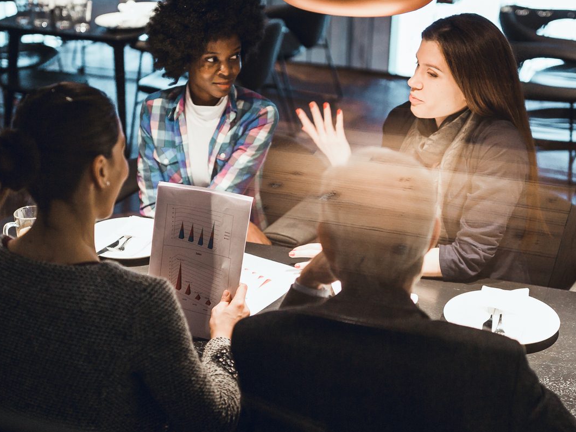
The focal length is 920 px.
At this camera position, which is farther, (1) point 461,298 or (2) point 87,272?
(1) point 461,298

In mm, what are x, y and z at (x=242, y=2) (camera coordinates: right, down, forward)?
(-124, -582, 2503)

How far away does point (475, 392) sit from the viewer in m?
1.15

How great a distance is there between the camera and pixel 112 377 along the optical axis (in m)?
1.27

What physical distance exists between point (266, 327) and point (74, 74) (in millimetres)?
3812

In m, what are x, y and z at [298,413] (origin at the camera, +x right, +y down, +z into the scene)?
(0.01, 0.26, 1.23)

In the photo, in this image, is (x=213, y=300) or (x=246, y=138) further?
(x=246, y=138)

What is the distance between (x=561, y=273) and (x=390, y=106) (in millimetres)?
3208

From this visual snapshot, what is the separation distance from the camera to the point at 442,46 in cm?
213

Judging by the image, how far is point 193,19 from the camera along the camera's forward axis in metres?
2.45

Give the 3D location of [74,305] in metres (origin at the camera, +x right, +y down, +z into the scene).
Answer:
(-0.29, 0.12, 1.25)

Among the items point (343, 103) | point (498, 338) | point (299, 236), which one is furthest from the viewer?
point (343, 103)

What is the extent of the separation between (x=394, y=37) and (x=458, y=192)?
766 cm

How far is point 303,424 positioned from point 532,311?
659mm

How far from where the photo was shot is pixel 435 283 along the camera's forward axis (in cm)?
189

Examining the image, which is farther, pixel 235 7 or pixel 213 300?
pixel 235 7

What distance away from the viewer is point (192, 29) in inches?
96.2

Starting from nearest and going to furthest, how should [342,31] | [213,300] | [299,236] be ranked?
[213,300] < [299,236] < [342,31]

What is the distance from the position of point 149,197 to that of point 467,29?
0.91 meters

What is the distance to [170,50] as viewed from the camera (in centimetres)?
248

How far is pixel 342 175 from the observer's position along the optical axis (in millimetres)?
1397

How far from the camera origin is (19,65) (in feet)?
14.7

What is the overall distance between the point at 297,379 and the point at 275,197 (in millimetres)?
1473
